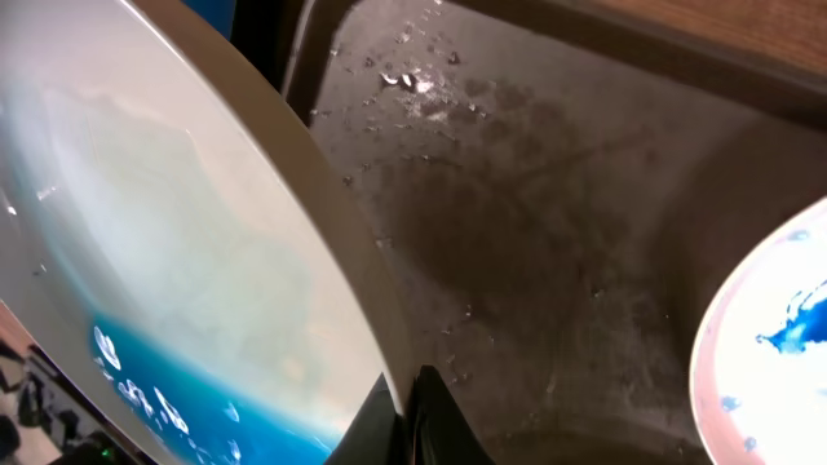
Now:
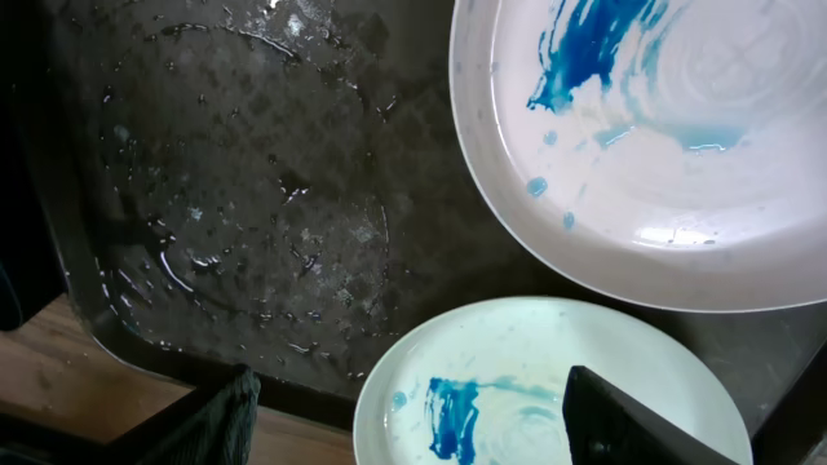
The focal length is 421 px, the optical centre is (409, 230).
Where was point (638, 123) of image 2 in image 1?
out of view
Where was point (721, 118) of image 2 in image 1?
out of view
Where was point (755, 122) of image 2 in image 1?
out of view
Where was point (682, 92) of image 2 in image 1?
out of view
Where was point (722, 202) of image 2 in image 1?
out of view
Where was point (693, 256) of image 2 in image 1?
out of view
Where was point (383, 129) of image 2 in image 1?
[643, 339]
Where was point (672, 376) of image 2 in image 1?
out of view
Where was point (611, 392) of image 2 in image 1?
on the gripper
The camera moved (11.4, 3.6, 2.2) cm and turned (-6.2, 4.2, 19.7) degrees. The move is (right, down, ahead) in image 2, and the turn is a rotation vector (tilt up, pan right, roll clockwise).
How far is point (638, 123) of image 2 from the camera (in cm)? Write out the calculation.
In image 1: out of view, so can't triangulate
Estimated depth ≈ 15.9 cm
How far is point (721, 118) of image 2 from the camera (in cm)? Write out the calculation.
In image 1: out of view, so can't triangulate
Estimated depth ≈ 15.2 cm
